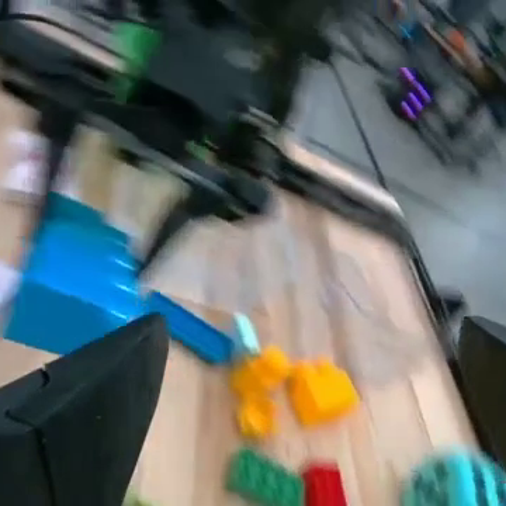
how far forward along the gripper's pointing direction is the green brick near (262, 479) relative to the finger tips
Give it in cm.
19.3 centimetres
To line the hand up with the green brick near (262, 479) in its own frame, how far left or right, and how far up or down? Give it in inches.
left: 0.8 inches, down: 9.9 inches
